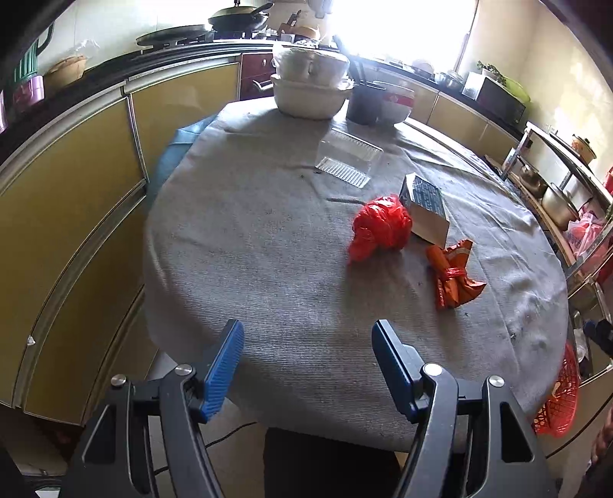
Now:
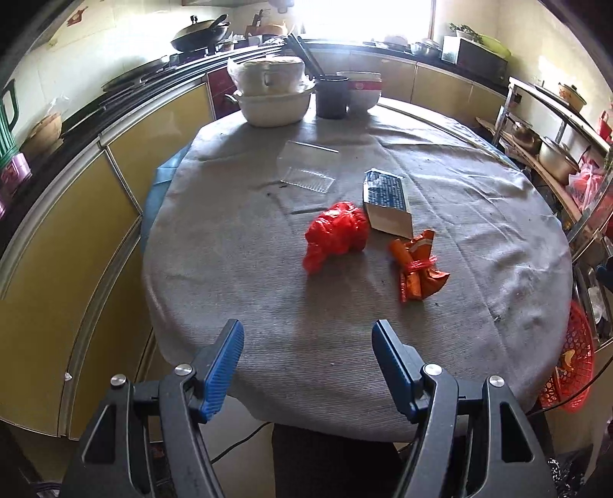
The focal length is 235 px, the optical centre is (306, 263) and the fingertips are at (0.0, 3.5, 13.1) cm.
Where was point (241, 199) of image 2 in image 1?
[270, 175]
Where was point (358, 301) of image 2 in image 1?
[396, 300]
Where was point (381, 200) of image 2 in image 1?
[425, 203]
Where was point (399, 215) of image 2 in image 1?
[438, 221]
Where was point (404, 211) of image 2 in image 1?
[444, 218]
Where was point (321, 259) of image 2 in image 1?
[371, 248]
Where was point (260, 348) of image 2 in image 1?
[293, 338]
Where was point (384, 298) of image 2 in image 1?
[421, 301]
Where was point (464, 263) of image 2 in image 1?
[486, 280]
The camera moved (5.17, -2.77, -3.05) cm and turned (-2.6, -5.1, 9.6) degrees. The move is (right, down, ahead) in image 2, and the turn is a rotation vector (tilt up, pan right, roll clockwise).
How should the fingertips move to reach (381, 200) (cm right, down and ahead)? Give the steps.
Same point in image 1: (425, 203)
Lens distortion: too large to triangulate
Depth by eye: about 23.8 cm
Right of the camera: about 8.1 cm
Down from the camera: about -6.7 cm
From the fingertips = (right, down, depth) - fingertips = (8.1, -6.7, 23.8) - (0.0, 3.5, 13.1) = (8.1, -10.2, 10.7) cm
Would the fingertips close on that exact spot? no
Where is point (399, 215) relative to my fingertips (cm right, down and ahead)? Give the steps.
Same point in image 1: (438, 221)
Lens distortion: too large to triangulate
Depth by eye: about 24.0 cm
Right of the camera: about 10.3 cm
Down from the camera: about -5.3 cm
From the fingertips = (right, down, depth) - fingertips = (10.3, -5.3, 24.0) - (0.0, 3.5, 13.1) = (10.3, -8.8, 10.9) cm
Would the fingertips close on that exact spot? no
